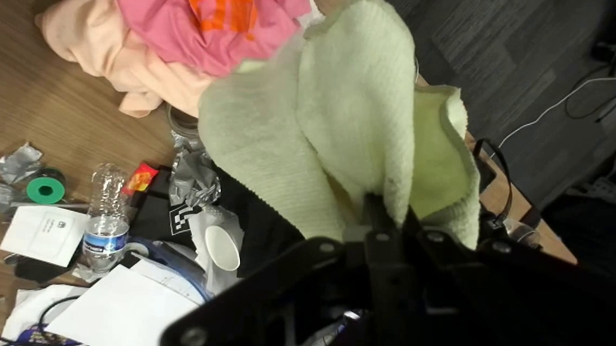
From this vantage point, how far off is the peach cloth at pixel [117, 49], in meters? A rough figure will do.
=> 0.53 m.
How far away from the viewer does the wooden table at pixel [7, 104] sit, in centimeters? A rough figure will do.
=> About 57 cm.
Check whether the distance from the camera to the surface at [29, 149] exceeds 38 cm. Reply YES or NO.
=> YES.
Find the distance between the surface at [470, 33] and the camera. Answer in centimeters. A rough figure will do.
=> The depth is 167 cm.
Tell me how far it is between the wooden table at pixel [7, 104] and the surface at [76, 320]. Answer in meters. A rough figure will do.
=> Roughly 0.43 m.
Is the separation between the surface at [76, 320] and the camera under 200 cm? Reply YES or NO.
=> YES.
